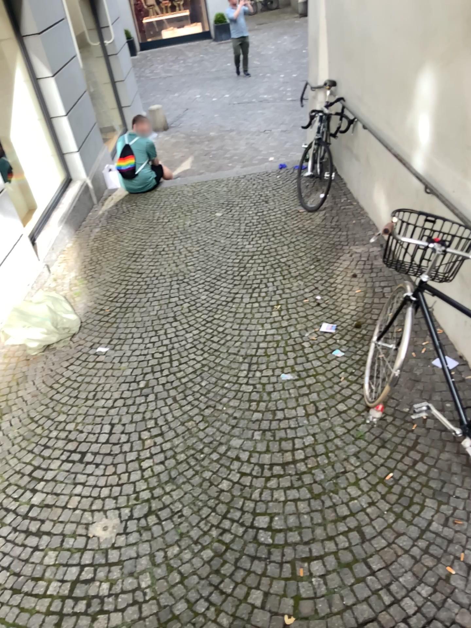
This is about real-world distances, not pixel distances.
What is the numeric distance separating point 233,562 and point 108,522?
2.11 feet

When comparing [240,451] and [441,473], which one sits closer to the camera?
[441,473]

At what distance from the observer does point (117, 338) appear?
3762 mm

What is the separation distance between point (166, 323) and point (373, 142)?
7.28 ft

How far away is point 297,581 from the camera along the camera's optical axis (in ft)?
6.88

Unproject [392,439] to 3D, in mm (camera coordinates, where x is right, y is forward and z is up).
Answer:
(793, 2598, -661)

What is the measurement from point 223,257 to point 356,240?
1.17 metres

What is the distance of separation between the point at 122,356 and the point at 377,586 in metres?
2.17

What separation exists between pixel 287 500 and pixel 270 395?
2.40ft

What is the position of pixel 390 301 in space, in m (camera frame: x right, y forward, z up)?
(1.08, 3.61, 0.04)

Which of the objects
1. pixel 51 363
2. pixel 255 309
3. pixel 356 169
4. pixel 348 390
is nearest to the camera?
pixel 348 390

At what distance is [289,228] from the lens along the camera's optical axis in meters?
4.93

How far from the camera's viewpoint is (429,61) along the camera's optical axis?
2809 millimetres

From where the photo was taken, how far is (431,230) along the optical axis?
3068 mm

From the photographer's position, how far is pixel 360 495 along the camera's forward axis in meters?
2.37

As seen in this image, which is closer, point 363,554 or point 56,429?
point 363,554

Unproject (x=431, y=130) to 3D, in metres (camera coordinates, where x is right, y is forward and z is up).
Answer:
(1.10, 2.88, 0.98)

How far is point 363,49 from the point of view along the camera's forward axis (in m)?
4.15

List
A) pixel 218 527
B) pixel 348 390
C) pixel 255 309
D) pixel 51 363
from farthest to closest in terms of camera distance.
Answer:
pixel 255 309
pixel 51 363
pixel 348 390
pixel 218 527

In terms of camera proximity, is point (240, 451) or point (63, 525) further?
point (240, 451)

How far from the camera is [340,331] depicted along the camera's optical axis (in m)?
3.47

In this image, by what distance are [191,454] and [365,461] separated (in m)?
0.90

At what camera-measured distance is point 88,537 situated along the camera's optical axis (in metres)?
2.41
